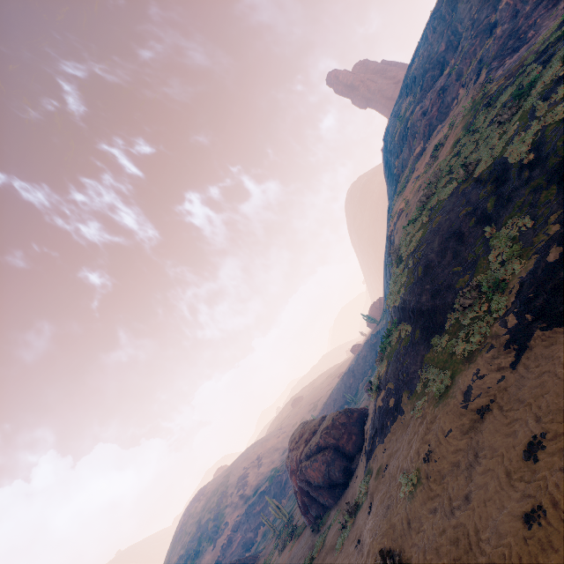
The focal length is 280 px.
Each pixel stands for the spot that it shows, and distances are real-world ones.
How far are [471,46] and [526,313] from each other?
36290 millimetres

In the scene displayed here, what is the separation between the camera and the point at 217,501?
68312mm

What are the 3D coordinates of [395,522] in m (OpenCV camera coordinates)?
(3.63, 7.69, 9.03)

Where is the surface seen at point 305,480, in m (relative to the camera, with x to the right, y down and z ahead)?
(1.73, 14.73, 20.91)

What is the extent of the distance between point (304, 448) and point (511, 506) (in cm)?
1852

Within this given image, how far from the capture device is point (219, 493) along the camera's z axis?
70.9 m

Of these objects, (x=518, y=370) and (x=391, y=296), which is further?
(x=391, y=296)

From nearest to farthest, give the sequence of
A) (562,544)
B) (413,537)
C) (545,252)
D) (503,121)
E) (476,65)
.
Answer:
(562,544) < (413,537) < (545,252) < (503,121) < (476,65)

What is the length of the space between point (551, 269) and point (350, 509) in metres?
14.0

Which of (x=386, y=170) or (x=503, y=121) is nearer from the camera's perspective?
(x=503, y=121)

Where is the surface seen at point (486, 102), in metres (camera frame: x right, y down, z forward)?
(13.60, -11.95, 18.80)

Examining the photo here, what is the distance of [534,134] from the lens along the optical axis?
11.5 m

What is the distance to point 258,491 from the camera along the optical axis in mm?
59250

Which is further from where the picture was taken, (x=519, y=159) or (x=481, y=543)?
(x=519, y=159)

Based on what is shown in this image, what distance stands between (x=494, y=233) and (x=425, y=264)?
12.3 ft

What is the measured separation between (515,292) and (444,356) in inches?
150

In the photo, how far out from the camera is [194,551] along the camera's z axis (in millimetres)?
60125

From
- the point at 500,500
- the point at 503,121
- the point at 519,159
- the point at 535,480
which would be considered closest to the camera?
the point at 535,480

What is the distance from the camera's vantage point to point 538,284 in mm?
8688

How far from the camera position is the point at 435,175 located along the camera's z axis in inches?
770

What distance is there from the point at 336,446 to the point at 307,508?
23.4 feet

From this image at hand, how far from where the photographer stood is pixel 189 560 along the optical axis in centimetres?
5931

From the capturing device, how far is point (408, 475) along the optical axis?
960 cm
